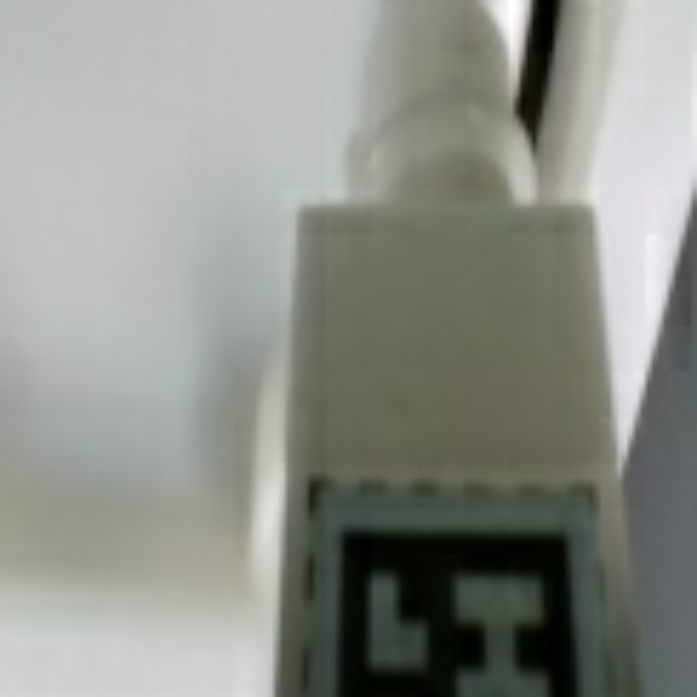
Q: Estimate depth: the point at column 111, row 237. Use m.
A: Somewhere near 0.202 metres.
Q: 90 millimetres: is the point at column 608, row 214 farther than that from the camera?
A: yes
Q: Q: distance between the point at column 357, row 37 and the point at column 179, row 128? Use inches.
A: Best guess: 1.5 inches.
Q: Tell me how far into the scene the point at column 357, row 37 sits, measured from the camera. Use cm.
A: Depth: 18.7 centimetres.
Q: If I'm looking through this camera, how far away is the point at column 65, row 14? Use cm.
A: About 18.3 centimetres.
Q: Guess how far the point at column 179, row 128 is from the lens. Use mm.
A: About 193 millimetres.
